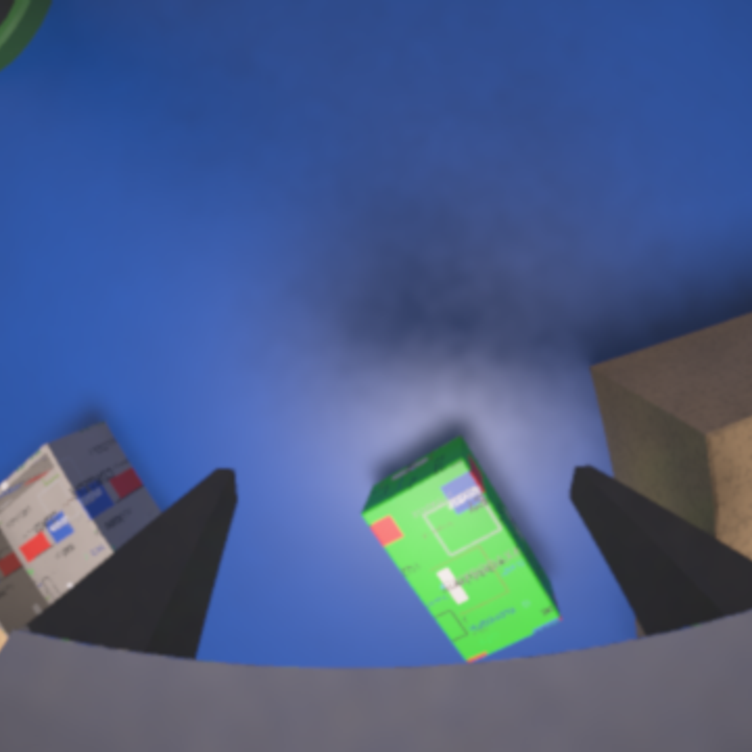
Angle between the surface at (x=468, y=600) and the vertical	90°
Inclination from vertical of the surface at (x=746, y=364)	0°
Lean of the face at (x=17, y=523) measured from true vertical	90°
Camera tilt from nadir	12°
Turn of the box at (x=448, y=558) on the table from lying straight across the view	57°
